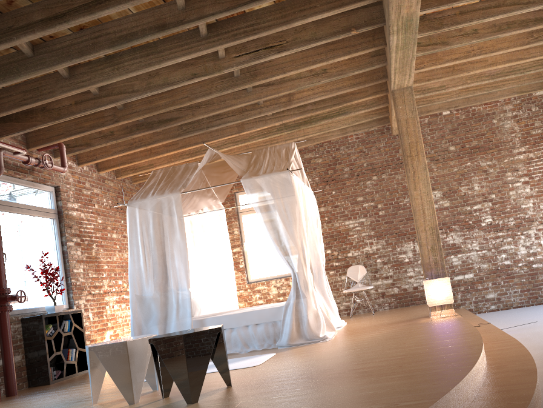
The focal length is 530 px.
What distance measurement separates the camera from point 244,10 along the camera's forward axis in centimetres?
563

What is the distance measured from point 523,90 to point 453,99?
140cm

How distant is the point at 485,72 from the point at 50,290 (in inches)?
282

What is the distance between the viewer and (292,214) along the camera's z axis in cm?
657

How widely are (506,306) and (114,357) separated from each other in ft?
24.0

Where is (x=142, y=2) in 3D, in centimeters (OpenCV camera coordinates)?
(-109, -169, 469)

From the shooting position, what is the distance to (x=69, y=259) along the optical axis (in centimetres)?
786

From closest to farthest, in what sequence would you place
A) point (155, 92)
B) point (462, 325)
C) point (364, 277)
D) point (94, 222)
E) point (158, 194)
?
point (462, 325)
point (155, 92)
point (158, 194)
point (94, 222)
point (364, 277)

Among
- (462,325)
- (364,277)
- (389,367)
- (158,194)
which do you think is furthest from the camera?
(364,277)

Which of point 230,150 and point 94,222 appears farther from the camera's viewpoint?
point 230,150

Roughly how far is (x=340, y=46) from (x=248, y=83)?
47.9 inches

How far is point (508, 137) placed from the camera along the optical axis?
943 centimetres

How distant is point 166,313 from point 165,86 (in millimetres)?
2777

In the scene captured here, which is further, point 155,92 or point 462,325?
point 155,92

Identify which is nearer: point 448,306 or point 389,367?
point 389,367

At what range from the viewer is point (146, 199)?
7.00 metres

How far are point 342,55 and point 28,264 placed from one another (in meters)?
4.83

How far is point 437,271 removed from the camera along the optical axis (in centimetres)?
692

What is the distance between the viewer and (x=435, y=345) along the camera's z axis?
4.47m

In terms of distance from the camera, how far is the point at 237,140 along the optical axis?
30.4 ft

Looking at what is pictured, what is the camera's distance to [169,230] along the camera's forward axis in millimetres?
6882

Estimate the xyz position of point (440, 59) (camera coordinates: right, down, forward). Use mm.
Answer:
(2348, -2012, 7489)

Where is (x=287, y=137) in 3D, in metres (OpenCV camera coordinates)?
(0.28, -1.18, 9.70)
